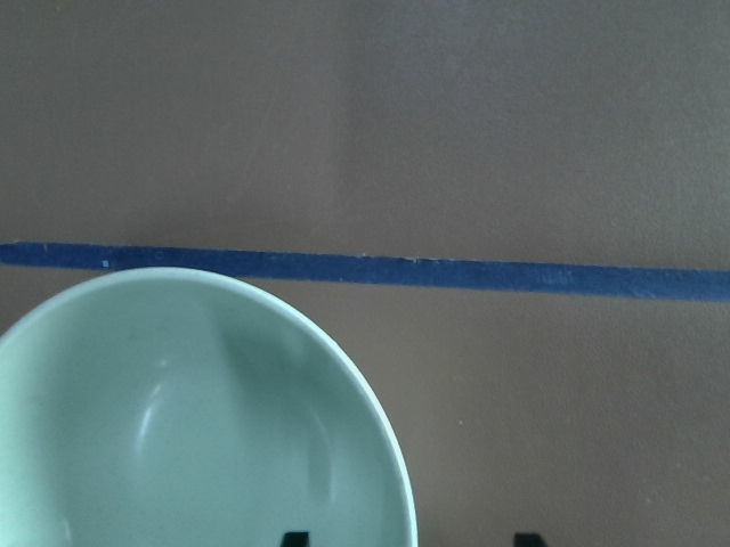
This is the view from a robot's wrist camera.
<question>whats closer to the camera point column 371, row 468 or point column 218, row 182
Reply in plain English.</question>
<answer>That would be point column 371, row 468.</answer>
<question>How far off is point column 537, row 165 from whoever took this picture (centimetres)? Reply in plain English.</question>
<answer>About 18.2 cm.</answer>
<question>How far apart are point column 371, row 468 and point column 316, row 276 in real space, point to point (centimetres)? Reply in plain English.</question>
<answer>Roughly 6.9 cm in a straight line.</answer>
